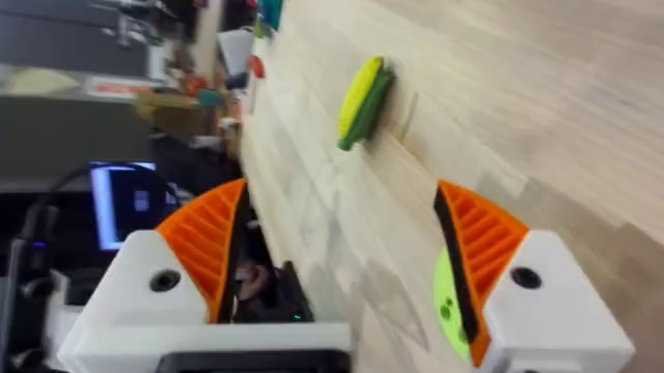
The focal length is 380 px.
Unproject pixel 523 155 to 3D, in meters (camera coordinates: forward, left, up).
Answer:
(0.219, -0.108, 0.015)

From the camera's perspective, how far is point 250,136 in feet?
2.908

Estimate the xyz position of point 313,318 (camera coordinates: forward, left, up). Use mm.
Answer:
(519, 31, -189)

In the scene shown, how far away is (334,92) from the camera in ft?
1.492

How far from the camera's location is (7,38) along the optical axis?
91.06 inches

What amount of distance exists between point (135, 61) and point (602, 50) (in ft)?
9.455

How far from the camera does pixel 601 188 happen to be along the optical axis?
181 millimetres

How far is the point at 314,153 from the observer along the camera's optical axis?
1.688 ft

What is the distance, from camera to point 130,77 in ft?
8.477

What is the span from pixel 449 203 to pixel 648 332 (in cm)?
10.6

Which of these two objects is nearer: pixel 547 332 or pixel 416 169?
pixel 547 332

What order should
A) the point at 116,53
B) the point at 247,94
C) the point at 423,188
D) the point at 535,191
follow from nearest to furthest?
1. the point at 535,191
2. the point at 423,188
3. the point at 247,94
4. the point at 116,53

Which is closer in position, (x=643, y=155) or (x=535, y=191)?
(x=643, y=155)

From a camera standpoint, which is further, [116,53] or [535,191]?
[116,53]

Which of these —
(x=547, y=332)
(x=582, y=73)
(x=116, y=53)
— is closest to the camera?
(x=547, y=332)

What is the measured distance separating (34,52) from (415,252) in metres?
2.979

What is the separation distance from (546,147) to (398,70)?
0.160 m

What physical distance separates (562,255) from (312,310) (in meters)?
0.452

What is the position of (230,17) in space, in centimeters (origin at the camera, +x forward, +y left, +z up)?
(116.7, 32.5, 50.6)

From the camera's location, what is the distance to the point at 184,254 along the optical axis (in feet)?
0.421

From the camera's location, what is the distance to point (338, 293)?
0.451 metres

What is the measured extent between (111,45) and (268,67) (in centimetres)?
229.0

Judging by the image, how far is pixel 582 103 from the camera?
0.188 m
